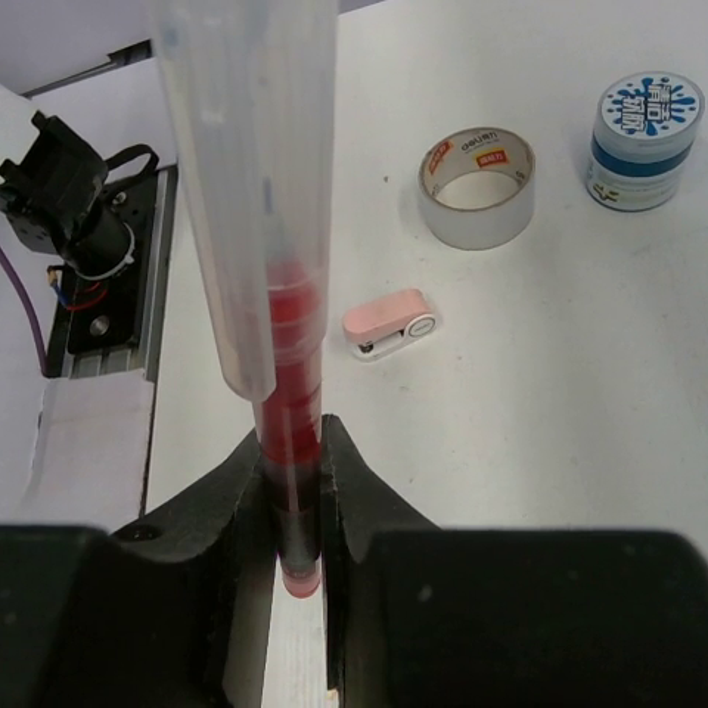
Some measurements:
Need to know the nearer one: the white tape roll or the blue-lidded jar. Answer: blue-lidded jar
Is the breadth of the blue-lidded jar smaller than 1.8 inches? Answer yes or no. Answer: no
